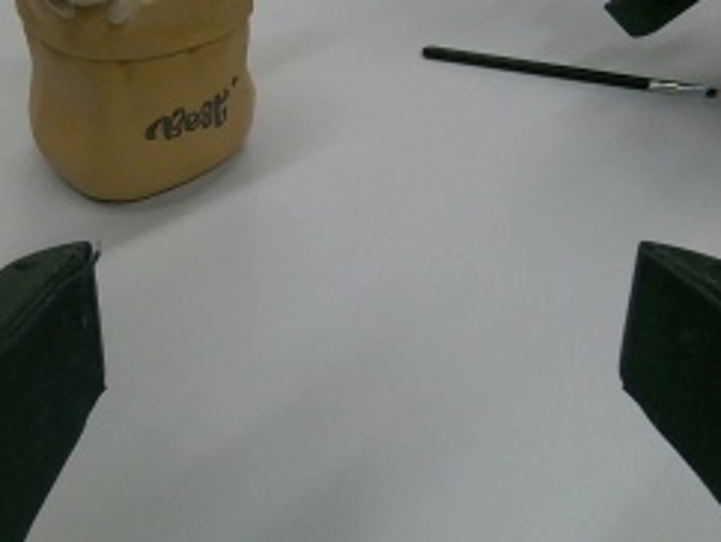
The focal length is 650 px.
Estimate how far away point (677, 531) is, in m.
0.172
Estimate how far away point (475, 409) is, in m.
0.193
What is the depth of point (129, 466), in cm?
17.4
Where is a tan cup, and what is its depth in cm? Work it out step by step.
Position in the image: (144, 90)
Opposite edges: (34, 71), (247, 45)
Apparent size = √((247 − 34)² + (71 − 45)²) = 215 px
Actual size ≈ 7.3 cm
Depth = focal length × actual size ÷ apparent size = 650 × 7.3 ÷ 215 = 22.1 cm
